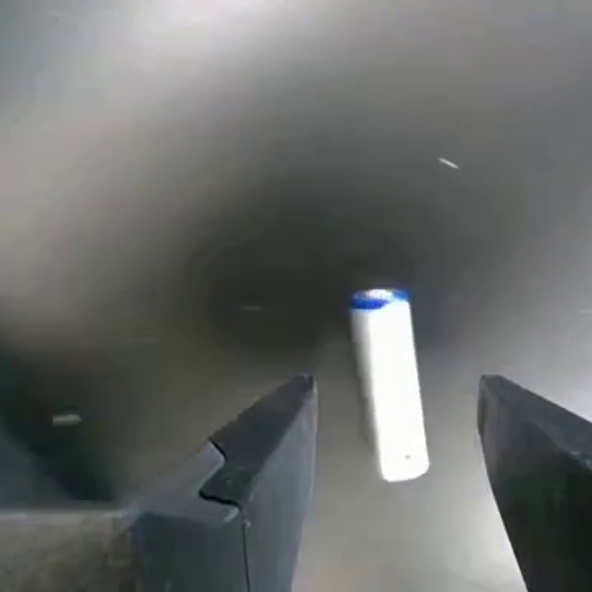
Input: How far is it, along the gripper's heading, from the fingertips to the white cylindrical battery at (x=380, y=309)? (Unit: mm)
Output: ~15 millimeters
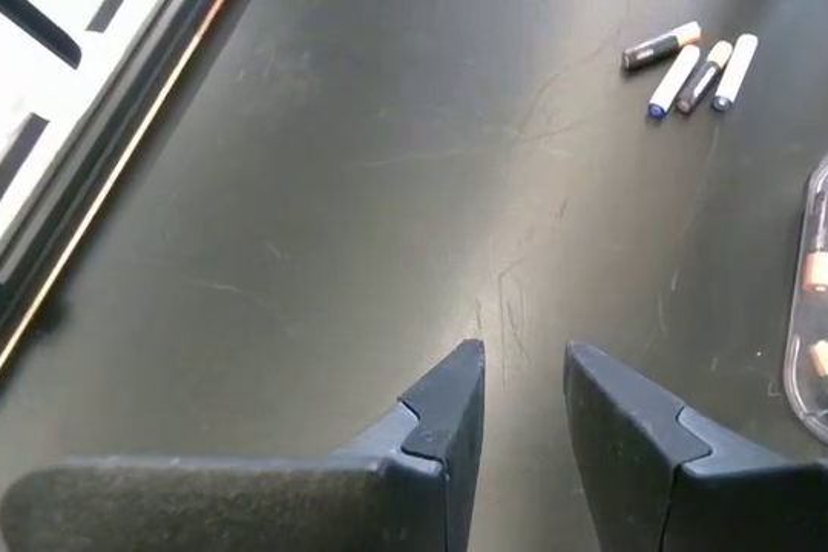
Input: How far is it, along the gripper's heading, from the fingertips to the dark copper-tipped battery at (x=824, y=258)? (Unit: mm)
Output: ~126 millimeters
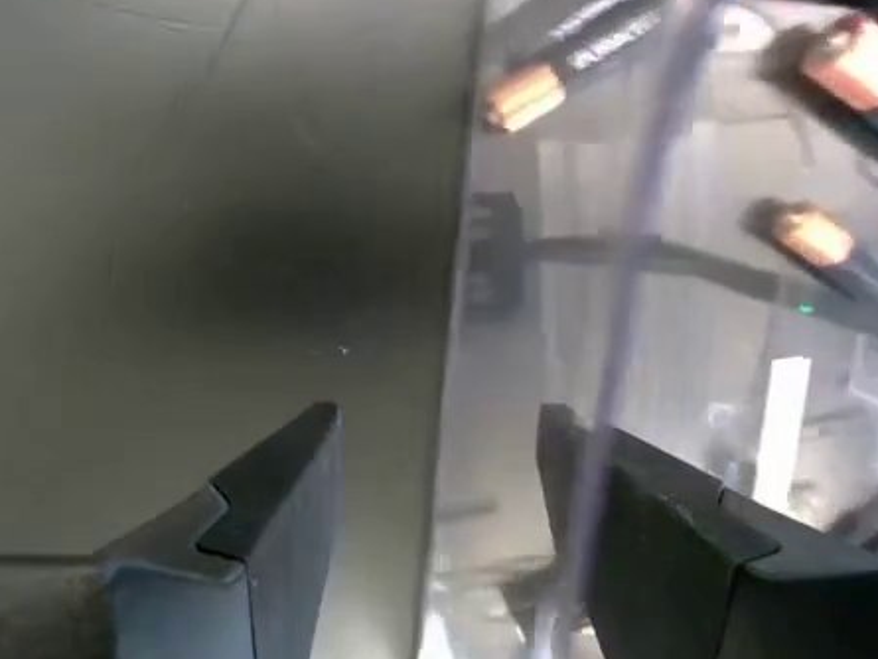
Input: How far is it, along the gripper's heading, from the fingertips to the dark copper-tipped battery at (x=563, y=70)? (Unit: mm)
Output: ~51 millimeters
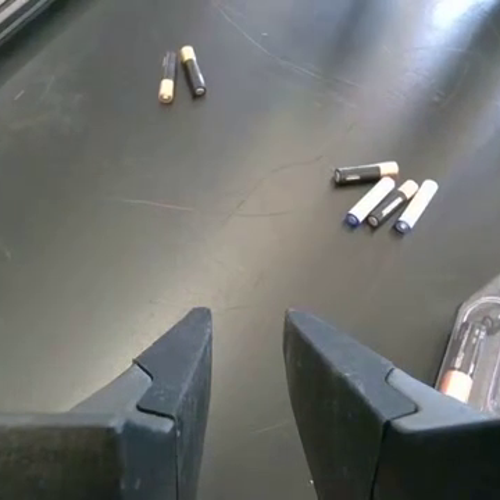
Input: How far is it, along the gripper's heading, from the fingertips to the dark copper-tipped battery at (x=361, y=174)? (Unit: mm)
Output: ~211 millimeters
